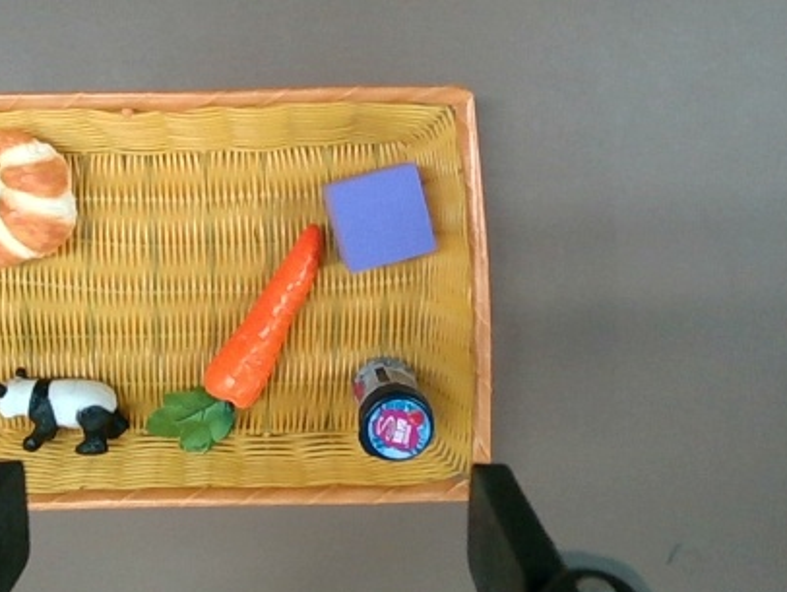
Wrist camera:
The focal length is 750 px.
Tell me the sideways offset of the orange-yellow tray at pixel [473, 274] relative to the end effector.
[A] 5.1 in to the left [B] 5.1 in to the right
B
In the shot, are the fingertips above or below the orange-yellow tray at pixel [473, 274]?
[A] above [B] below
B
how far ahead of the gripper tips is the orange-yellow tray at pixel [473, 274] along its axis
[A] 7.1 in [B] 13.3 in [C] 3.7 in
B
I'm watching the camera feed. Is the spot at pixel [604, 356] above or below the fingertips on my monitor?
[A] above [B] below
A
